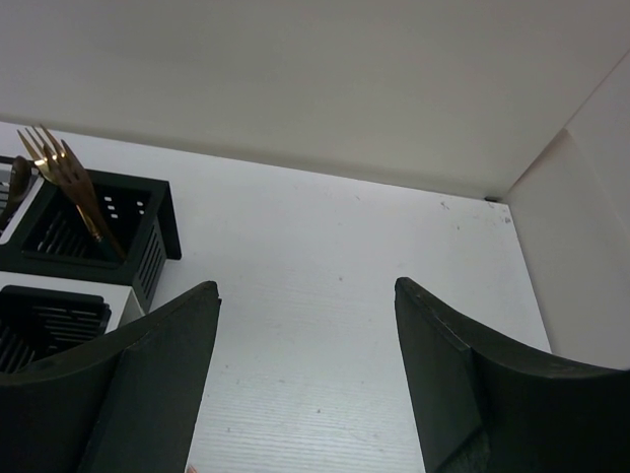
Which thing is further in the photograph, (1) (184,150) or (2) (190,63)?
(1) (184,150)

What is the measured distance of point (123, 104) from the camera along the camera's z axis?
509 mm

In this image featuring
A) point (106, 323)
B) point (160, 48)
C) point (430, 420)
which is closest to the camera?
point (430, 420)

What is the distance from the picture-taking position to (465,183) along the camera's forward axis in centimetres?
60.8

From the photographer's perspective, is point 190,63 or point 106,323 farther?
point 190,63

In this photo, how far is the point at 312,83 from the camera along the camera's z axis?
47.8cm

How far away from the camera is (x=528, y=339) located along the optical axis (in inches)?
18.90

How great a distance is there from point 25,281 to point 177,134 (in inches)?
12.39

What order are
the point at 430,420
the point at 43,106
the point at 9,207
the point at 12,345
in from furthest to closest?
the point at 43,106 > the point at 9,207 > the point at 12,345 > the point at 430,420

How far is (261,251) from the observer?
0.488 m

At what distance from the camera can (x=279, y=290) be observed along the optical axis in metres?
0.462

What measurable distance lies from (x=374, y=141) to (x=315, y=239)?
160 millimetres

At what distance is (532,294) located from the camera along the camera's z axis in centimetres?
52.0

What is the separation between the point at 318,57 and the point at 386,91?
0.306 ft

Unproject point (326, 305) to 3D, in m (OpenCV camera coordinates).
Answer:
(0.013, 0.079, 0.461)

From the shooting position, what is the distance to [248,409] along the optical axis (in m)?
0.384

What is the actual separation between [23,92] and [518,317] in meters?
0.680

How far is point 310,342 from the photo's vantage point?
1.418 ft

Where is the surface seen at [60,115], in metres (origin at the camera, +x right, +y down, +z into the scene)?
(-0.336, -0.160, 0.528)

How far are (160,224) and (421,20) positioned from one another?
0.338 metres

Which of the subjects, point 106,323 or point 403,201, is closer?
point 106,323

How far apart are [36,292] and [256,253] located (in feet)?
0.787

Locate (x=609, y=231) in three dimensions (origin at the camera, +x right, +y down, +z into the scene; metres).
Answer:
(0.320, -0.005, 0.427)
